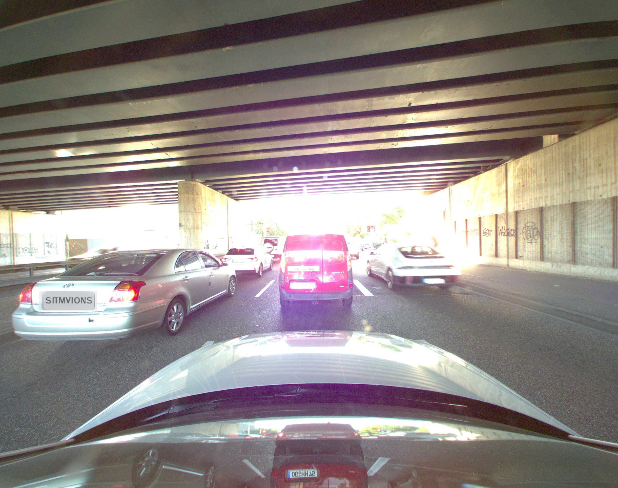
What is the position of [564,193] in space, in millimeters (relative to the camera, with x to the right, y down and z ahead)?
(8517, -1643, 7853)

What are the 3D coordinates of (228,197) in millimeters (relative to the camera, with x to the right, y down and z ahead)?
(-7056, -3710, 19202)

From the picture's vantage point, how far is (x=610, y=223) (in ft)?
21.7

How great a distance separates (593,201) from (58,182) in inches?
1021

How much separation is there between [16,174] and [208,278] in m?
15.3

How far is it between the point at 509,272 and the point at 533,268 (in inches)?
45.4

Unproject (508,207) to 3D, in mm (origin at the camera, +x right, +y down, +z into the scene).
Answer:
(8604, -1541, 10192)

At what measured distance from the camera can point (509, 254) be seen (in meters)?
10.2

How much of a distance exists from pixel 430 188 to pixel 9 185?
2920cm

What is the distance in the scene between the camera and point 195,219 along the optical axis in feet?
41.1

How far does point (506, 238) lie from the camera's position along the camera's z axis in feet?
33.7

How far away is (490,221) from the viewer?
36.9 feet

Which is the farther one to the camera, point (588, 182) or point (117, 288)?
point (588, 182)

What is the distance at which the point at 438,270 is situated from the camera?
627 centimetres

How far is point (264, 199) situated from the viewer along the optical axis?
65.3ft

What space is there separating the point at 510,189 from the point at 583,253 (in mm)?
3801

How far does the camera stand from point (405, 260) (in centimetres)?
672

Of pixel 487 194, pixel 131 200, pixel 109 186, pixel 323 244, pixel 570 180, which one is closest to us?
pixel 323 244

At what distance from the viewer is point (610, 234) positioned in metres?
6.61

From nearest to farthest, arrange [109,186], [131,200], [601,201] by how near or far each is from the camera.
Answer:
[601,201] → [109,186] → [131,200]

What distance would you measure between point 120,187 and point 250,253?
11.8m

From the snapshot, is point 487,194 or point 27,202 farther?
point 27,202

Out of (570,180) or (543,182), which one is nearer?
(570,180)
